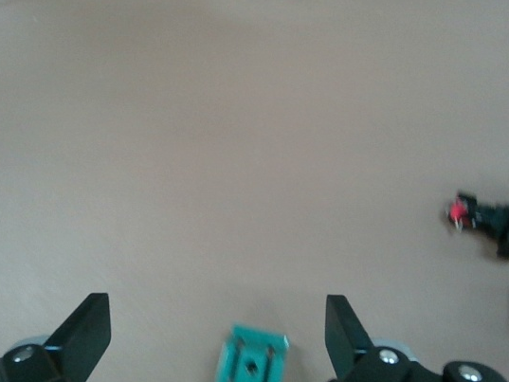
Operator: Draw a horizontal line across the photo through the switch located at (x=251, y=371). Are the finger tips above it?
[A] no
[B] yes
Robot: [B]
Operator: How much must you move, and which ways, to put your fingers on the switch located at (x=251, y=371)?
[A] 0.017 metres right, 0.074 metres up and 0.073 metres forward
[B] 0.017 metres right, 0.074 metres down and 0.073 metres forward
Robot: [B]
